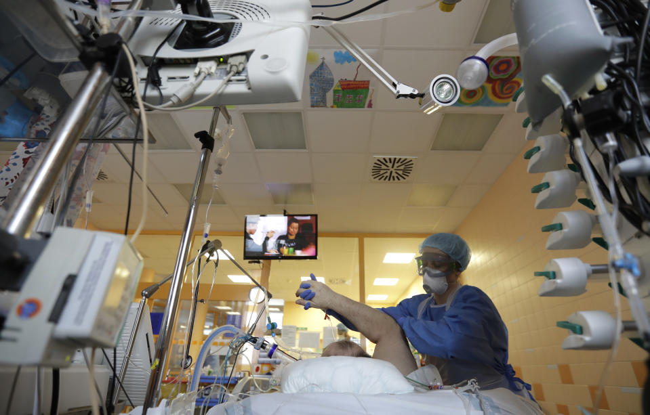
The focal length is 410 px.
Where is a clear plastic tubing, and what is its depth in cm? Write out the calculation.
Position in the image: (207, 349)
Opposite edges: (188, 391), (228, 325)
Span in the image = √((228 − 188)² + (391 − 325)²) = 77 px
Physical span ≈ 34.1 cm
Depth = focal length × physical span ÷ span in the image = 410 × 34.1 ÷ 77 = 181.6 cm
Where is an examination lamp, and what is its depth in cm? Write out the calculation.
Position in the image: (429, 97)
Opposite edges: (323, 28), (453, 103)
Span in the image = √((453 − 323)² + (103 − 28)²) = 150 px
Physical span ≈ 59.9 cm
Depth = focal length × physical span ÷ span in the image = 410 × 59.9 ÷ 150 = 163.7 cm
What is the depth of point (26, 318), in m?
0.76
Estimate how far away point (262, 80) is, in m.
1.15
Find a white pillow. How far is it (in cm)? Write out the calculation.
Position in the image: (343, 376)
Opposite edges: (282, 375), (411, 386)
Span in the image = √((411 − 282)² + (386 − 375)²) = 129 px
Physical span ≈ 51.6 cm
Depth = focal length × physical span ÷ span in the image = 410 × 51.6 ÷ 129 = 164.0 cm
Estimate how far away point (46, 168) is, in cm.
85.0
